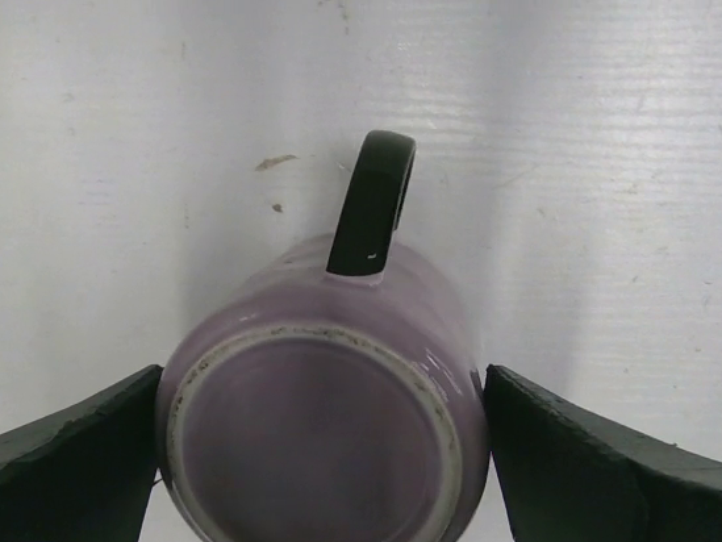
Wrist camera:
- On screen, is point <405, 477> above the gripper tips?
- no
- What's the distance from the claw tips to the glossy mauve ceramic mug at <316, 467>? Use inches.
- 1.5 inches
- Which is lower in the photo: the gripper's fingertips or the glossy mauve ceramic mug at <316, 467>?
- the glossy mauve ceramic mug at <316, 467>
